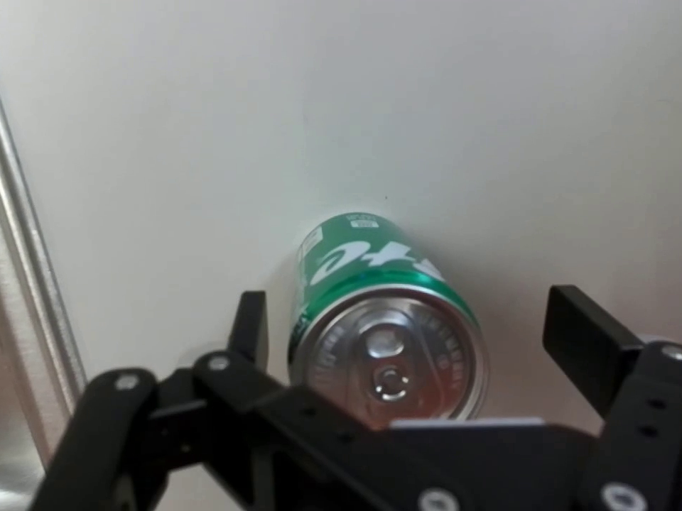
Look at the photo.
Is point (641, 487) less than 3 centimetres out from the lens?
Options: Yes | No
No
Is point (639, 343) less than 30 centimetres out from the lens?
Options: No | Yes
Yes
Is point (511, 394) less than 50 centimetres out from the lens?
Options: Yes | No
Yes
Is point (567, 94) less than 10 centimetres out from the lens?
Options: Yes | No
No
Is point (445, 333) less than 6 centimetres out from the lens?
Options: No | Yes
No
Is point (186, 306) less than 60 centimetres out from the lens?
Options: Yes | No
Yes
